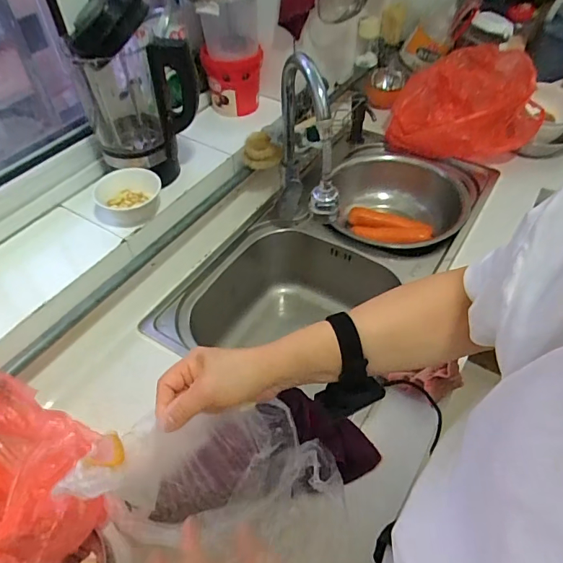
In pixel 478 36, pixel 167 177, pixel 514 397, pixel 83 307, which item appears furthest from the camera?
pixel 478 36

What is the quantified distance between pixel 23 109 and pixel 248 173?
45.8cm

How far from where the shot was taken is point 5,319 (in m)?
0.929

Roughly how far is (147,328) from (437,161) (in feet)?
2.413

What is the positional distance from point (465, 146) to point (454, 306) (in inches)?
27.26

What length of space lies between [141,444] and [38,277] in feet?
1.852

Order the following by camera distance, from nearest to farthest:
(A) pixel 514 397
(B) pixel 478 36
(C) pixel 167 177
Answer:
1. (A) pixel 514 397
2. (C) pixel 167 177
3. (B) pixel 478 36

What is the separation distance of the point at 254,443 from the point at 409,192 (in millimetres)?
720

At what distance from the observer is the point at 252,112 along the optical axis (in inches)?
39.56

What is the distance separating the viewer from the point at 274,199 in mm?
900

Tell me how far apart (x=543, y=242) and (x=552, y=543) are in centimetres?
18.6

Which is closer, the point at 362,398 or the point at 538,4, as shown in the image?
the point at 362,398

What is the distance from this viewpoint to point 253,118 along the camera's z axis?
1018mm

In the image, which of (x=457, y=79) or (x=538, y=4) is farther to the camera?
(x=538, y=4)

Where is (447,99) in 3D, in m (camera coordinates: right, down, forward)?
(0.370, -0.407, 0.986)

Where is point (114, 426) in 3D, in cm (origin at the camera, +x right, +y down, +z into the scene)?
(-24.3, 21.1, 64.2)

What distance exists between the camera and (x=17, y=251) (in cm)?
81.1

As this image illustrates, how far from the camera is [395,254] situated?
2.793 ft

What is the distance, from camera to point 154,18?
0.868 meters

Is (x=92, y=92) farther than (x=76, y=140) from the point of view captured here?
No

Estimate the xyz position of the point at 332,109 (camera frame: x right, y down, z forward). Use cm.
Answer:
(12.0, -40.5, 104.0)

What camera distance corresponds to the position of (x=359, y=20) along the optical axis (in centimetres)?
108.1

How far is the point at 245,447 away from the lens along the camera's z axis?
48.7 centimetres
